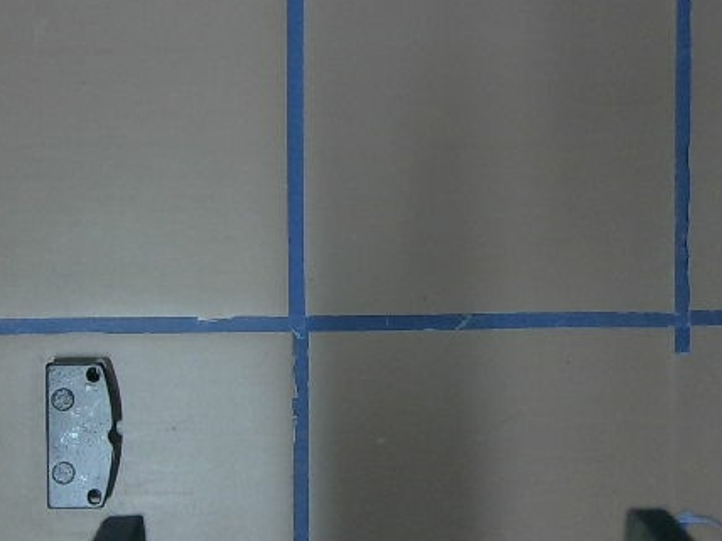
Operator: Estimate how far from the lens the spot at [495, 248] is. Answer in m. Round it. Return JSON.
Robot: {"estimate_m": 0.49}
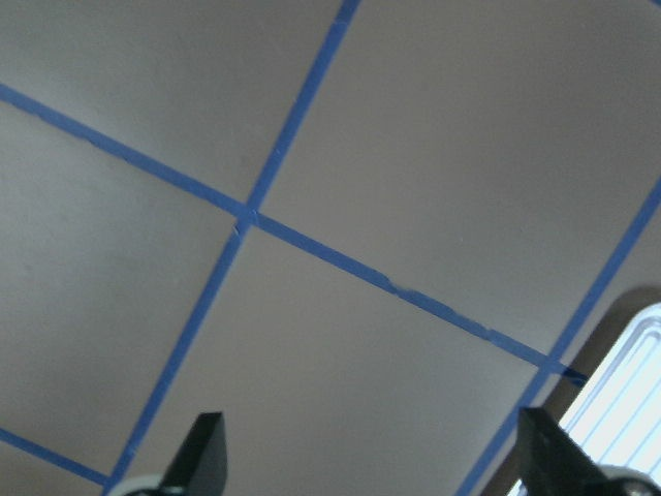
Operator: Estimate how far from the lens the spot at [193, 121] is. Answer in m. Round it. Return JSON.
Robot: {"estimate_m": 0.31}
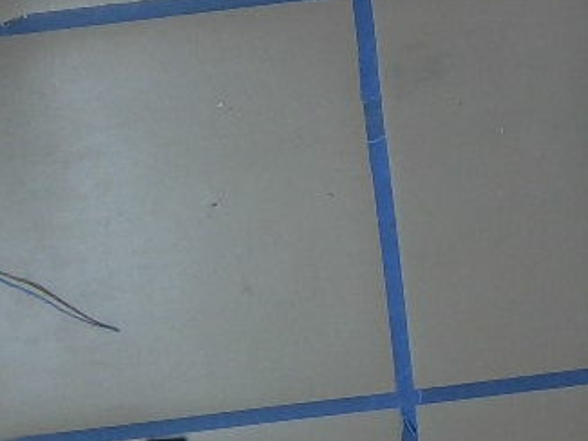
Operator: Estimate how far from the lens the spot at [516, 425] is. Answer in m. Round it. Return JSON.
Robot: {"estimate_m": 0.50}
